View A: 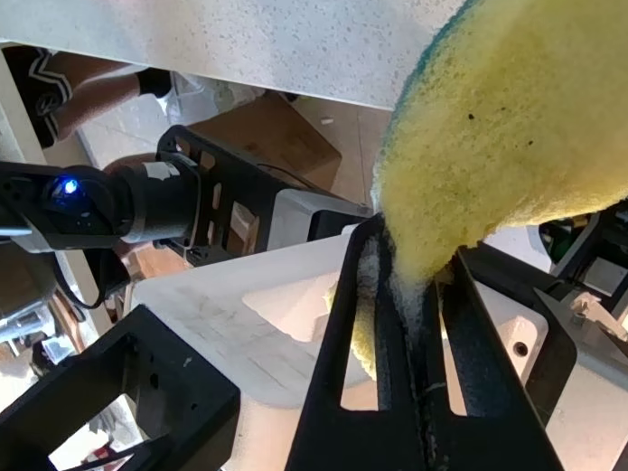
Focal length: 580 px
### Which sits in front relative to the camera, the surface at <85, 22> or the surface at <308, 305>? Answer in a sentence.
Of the surface at <85, 22> and the surface at <308, 305>, the shallower in depth is the surface at <308, 305>.

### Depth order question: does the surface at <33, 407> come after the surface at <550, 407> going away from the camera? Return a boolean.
false

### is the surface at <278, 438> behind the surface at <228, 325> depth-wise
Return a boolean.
false

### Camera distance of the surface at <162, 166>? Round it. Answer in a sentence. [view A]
Relative to the camera, the surface at <162, 166> sits at a depth of 65 centimeters.

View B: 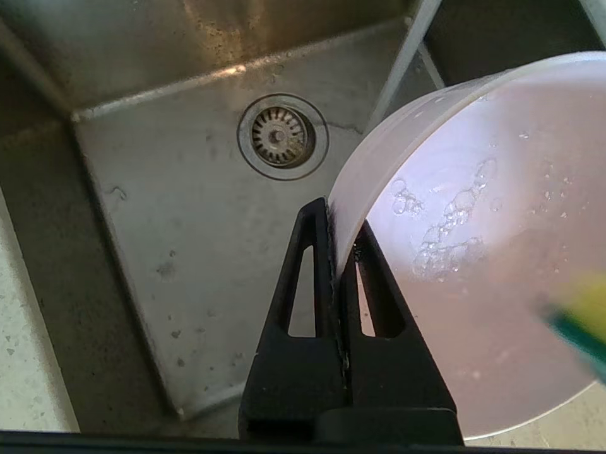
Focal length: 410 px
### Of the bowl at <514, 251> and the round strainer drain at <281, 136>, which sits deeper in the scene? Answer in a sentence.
From the camera's viewpoint, the farther of the bowl at <514, 251> and the round strainer drain at <281, 136> is the round strainer drain.

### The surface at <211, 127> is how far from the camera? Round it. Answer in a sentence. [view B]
The surface at <211, 127> appears at a camera distance of 51 centimeters.

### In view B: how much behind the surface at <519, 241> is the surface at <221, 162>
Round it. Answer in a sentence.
The depth gap between the surface at <519, 241> and the farther surface at <221, 162> is 33 centimeters.

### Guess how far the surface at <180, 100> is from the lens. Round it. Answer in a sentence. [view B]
The surface at <180, 100> appears at a camera distance of 51 centimeters.

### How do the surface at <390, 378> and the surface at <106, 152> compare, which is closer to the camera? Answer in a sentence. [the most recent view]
Between the surface at <106, 152> and the surface at <390, 378>, the nearer to the camera turns out to be the surface at <390, 378>.

